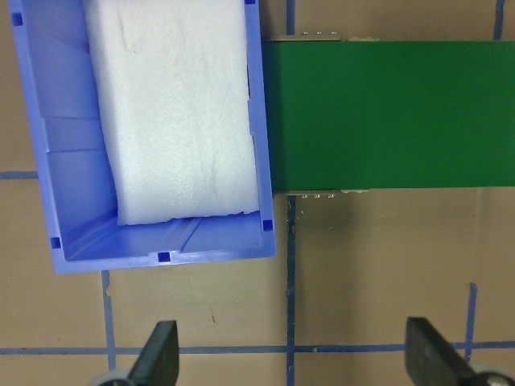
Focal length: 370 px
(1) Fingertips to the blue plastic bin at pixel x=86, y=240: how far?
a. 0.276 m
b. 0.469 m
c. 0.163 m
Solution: a. 0.276 m
